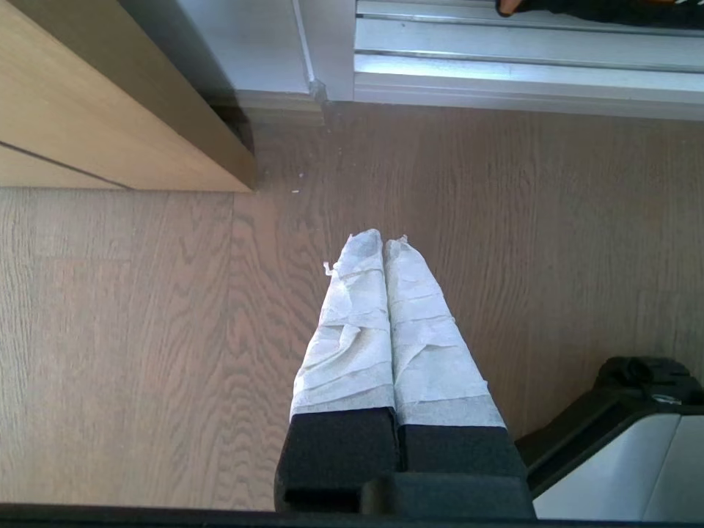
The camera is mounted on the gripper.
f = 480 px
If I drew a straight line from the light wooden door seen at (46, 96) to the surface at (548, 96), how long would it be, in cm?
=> 53.8 cm
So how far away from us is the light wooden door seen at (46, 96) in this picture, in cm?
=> 26.9 cm
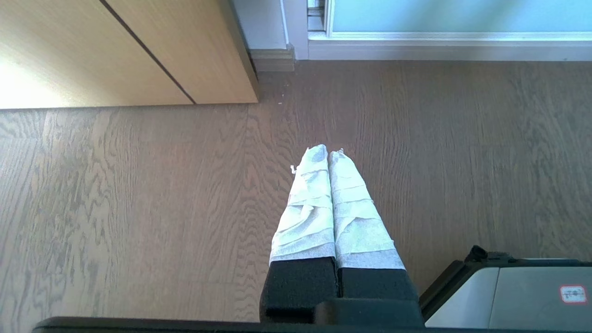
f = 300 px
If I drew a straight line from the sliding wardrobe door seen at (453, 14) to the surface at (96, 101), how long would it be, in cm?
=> 82.9 cm
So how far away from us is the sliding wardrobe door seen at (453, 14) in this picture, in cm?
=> 62.8 cm
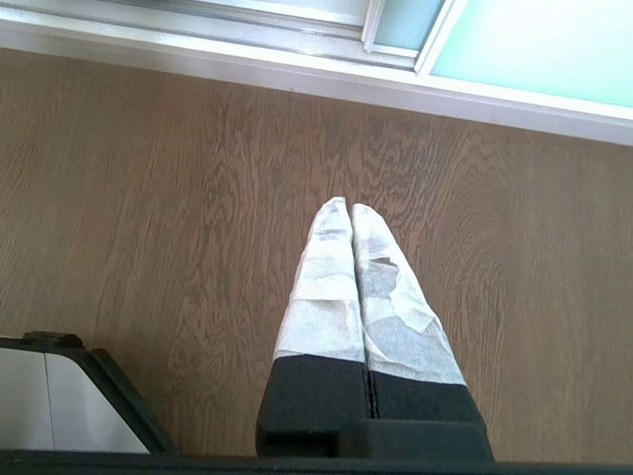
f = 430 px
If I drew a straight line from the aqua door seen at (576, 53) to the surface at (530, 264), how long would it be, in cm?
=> 33.5 cm
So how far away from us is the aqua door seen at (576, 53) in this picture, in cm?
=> 60.7 cm
